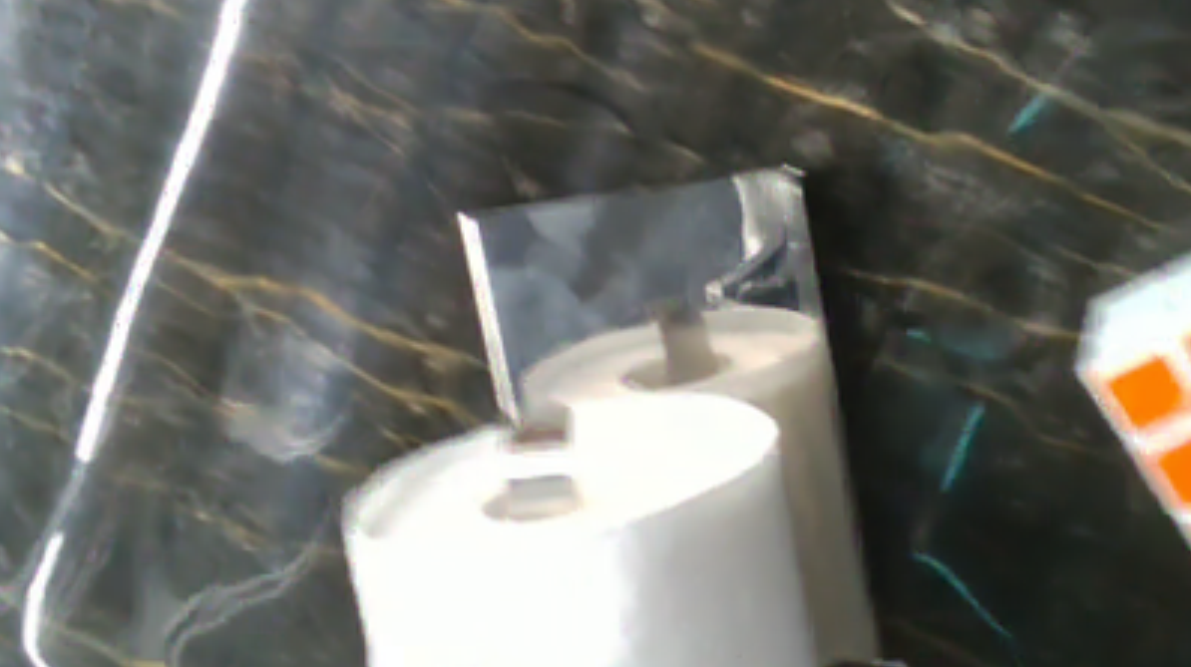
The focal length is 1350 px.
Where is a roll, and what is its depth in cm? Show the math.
Pixel: (617, 602)
Edge pixels: (362, 619), (792, 541)
Apparent span = sqrt((792 - 362)^2 + (619 - 541)^2) = 437 px
Real span ≈ 9.6 cm
Distance = focal length * real span / apparent span = 1350 * 9.6 / 437 = 29.7 cm
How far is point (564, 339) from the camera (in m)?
0.38
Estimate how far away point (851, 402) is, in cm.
35.9
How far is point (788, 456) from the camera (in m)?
0.35
